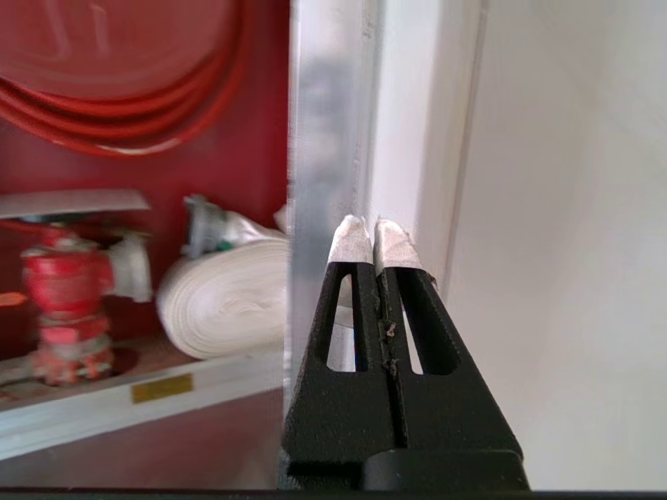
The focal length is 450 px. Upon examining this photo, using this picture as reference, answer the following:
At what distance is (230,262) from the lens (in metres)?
0.73

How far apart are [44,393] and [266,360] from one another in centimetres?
33.1

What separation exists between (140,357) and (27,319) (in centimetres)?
18.3

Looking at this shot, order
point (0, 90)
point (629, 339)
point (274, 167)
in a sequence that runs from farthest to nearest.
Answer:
point (274, 167) > point (0, 90) > point (629, 339)

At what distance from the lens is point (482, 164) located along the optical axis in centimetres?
60.6

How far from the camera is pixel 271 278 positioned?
0.77 meters

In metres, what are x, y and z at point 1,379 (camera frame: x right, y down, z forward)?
(-0.490, 0.191, 0.654)

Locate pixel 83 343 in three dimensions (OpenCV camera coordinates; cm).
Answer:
(-37.6, 14.1, 67.1)

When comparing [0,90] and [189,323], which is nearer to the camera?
[0,90]

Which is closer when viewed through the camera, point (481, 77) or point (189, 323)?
point (481, 77)

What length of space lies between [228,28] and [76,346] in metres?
0.51

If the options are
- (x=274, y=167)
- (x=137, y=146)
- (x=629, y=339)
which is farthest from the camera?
(x=274, y=167)

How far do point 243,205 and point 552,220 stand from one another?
1.717 feet

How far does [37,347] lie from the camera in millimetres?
720

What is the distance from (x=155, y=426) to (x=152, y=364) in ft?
0.32

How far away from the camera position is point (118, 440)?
0.69m

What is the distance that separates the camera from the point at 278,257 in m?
0.76

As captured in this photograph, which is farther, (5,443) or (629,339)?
(5,443)

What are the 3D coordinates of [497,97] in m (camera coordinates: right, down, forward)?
(0.209, -0.195, 0.574)

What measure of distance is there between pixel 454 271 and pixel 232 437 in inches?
19.00

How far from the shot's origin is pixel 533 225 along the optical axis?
0.55 m

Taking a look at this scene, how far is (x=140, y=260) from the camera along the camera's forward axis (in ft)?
2.21

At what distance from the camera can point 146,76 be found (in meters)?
0.58
